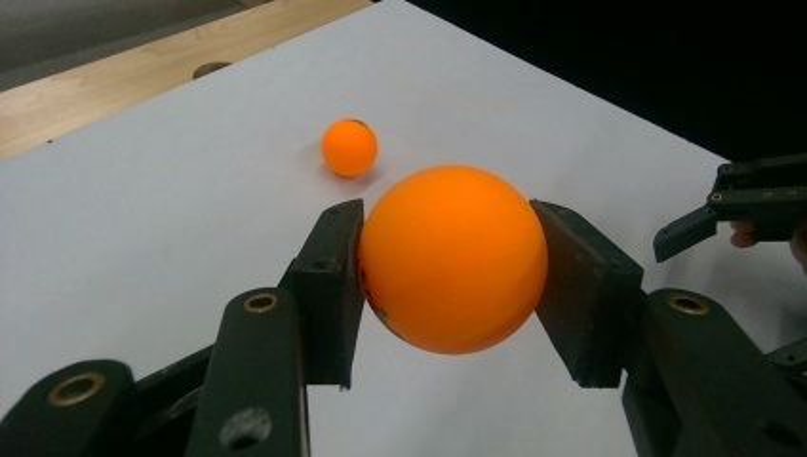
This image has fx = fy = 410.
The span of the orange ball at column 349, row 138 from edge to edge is 3.8 centimeters.
